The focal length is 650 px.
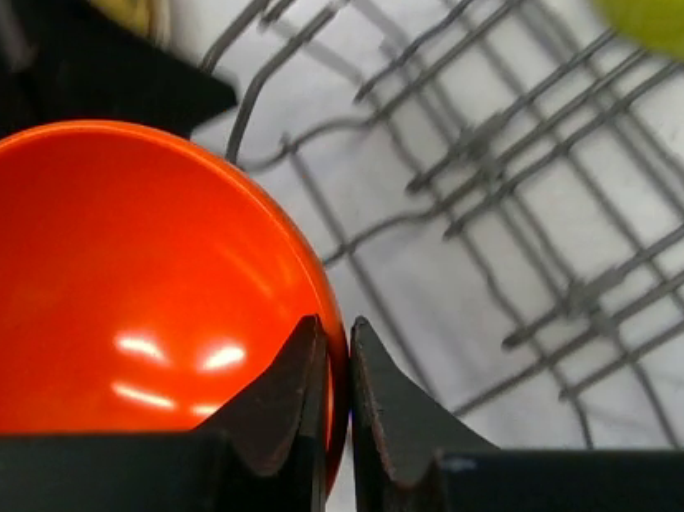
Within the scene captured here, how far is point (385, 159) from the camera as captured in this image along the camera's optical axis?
0.322 meters

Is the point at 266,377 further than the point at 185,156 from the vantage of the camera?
No

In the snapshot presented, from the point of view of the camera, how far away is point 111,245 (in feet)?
0.549

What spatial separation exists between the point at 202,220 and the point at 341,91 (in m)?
0.198

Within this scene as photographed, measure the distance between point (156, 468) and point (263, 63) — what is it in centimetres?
35.2

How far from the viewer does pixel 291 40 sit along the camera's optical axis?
1.116ft

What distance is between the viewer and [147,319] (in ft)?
0.573

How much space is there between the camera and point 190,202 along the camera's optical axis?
156mm

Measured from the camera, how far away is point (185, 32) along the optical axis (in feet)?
1.289

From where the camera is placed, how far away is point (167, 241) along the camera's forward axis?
0.165 m

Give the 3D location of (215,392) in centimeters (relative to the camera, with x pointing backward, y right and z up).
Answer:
(-17.3, -3.4, -3.6)

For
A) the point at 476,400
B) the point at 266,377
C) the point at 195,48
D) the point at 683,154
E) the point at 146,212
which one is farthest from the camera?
the point at 195,48

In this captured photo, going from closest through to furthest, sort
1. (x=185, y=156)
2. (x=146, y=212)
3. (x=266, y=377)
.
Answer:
(x=266, y=377) → (x=185, y=156) → (x=146, y=212)

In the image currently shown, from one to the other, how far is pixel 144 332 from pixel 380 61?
20.8cm

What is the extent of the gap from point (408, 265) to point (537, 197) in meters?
0.068

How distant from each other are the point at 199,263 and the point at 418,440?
3.97 inches

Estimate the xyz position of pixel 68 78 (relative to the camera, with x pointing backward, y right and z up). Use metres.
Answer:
(-0.204, -0.087, 0.056)

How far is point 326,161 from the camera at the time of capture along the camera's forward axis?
0.339m

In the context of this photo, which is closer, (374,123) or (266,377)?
(266,377)

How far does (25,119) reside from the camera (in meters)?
0.191

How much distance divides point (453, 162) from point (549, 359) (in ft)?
0.324

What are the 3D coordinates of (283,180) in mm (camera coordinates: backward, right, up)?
(-351, -32, 41)
